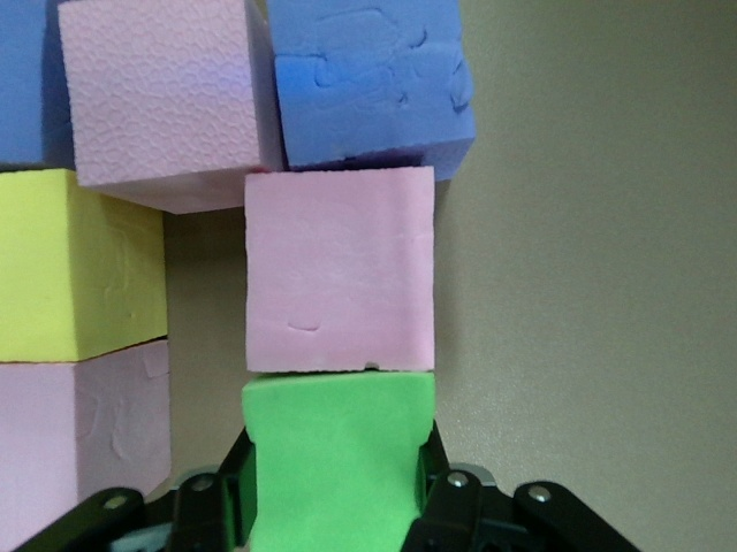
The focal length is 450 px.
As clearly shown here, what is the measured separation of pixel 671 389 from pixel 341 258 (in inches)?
6.27

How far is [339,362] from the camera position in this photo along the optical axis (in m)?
0.139

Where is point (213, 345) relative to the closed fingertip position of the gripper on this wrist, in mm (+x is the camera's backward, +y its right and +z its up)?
(-39, -61, 29)

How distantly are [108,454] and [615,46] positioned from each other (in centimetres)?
26.3

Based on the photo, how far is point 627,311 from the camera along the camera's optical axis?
193mm

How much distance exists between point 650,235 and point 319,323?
0.151m

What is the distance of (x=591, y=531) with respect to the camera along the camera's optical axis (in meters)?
0.093

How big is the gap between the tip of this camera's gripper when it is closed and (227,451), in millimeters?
70

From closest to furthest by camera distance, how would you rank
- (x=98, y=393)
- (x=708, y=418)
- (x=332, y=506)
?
(x=332, y=506)
(x=98, y=393)
(x=708, y=418)

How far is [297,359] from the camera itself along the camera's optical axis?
0.140 metres

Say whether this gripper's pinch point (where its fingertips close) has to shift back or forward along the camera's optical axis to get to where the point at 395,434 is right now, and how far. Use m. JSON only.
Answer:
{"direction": "back", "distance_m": 0.030}

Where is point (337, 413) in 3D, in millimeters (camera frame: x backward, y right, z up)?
(-134, -10, -41)

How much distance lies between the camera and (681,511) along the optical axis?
0.192m

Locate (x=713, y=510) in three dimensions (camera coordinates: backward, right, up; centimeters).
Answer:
(-19.1, 14.8, -10.1)

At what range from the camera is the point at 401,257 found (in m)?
0.138

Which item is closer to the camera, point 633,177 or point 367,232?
point 367,232

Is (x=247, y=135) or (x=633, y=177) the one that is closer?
(x=247, y=135)

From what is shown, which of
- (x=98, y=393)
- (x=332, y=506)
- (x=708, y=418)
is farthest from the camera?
(x=708, y=418)

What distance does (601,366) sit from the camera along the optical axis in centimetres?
19.3

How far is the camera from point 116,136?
5.53 inches

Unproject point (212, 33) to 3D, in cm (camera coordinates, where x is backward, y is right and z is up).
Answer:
(-13.8, -4.9, 7.6)

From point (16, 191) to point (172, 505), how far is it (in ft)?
0.374

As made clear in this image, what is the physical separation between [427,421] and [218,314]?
113 mm

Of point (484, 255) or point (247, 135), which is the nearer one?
point (247, 135)

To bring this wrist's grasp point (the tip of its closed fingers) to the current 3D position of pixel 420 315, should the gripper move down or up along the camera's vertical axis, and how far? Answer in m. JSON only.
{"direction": "up", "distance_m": 0.048}

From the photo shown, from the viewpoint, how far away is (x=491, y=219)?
19.6 centimetres
